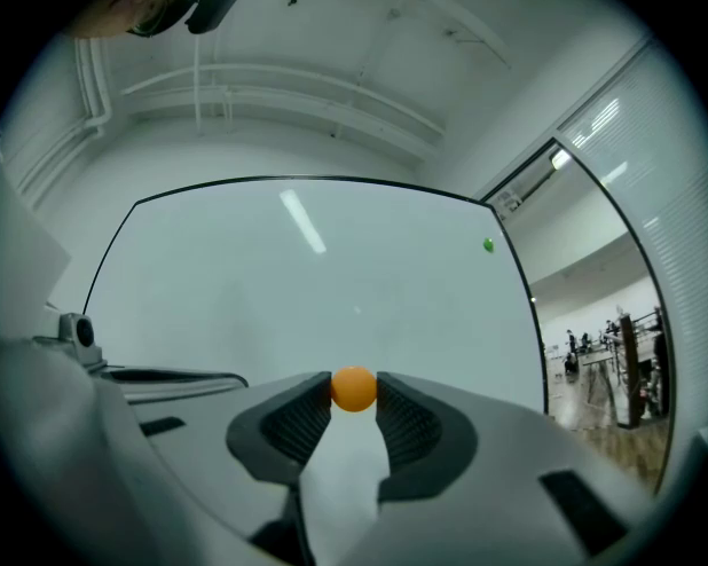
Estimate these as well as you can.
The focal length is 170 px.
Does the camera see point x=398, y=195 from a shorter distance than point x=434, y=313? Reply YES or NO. NO
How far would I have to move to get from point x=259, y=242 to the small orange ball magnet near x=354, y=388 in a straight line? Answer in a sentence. The segment joining point x=259, y=242 and the small orange ball magnet near x=354, y=388 has a length of 11.3 inches.
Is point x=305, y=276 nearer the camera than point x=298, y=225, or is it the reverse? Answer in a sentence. Point x=305, y=276 and point x=298, y=225 differ in depth, and the closer of them is point x=305, y=276.
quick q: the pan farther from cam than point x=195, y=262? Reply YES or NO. I don't see any pan in this image.
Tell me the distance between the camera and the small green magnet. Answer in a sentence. Looking through the camera, the small green magnet is about 13.3 inches away.
